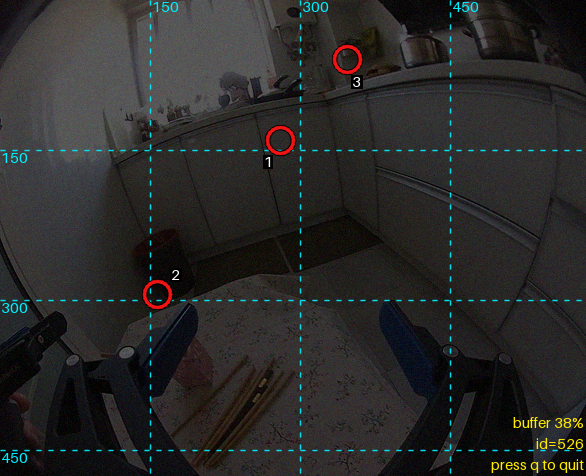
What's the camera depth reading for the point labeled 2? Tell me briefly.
Estimated at 1106 mm.
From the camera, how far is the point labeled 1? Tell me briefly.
About 1108 mm.
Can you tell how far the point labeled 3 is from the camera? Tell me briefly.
About 1131 mm from the camera.
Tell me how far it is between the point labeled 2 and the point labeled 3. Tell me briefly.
1924 mm or so.
